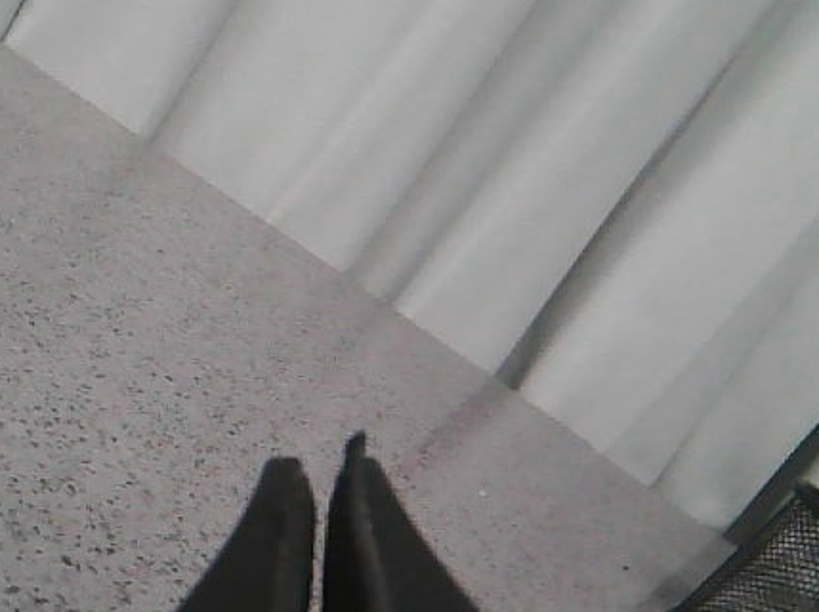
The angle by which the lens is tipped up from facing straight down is 76°.
